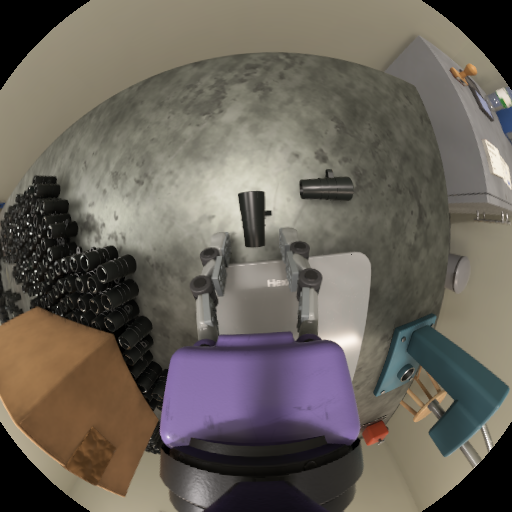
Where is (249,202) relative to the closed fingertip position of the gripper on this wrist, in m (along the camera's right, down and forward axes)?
(-0.004, -0.038, 0.014)

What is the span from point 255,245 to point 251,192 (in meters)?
0.04

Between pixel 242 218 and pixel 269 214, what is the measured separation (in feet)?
0.08

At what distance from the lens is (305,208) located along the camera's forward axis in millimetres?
166

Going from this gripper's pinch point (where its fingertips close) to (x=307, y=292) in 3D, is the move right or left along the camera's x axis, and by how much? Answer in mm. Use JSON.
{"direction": "right", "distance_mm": 26}

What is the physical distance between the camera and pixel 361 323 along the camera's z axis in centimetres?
16.7

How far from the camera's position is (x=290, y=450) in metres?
0.03

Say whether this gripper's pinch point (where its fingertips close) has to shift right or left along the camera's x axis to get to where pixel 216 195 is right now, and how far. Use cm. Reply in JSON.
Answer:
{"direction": "left", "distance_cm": 3.7}

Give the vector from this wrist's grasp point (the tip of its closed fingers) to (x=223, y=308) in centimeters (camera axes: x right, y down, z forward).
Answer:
(-3.0, 5.4, 3.4)

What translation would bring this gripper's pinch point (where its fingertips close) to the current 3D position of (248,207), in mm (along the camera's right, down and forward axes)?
(-5, -35, 15)

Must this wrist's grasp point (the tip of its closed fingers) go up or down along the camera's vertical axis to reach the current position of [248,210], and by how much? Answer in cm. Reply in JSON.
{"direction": "up", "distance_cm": 3.2}

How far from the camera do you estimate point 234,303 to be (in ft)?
0.54

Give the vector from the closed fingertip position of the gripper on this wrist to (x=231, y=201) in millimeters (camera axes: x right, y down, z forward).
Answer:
(-22, -46, 35)

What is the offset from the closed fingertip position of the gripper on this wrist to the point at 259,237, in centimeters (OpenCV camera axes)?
(0.4, -1.1, 2.3)

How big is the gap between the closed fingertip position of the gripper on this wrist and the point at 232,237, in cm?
4.8

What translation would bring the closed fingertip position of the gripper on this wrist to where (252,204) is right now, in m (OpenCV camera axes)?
(-0.002, -0.037, 0.014)

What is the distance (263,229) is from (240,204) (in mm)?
29

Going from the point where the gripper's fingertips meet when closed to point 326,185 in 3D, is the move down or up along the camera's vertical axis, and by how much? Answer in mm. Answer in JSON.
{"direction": "up", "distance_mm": 56}

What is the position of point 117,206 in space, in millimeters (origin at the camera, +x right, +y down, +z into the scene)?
(-161, -58, 166)

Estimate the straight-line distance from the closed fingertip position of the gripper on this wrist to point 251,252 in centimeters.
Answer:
4.4
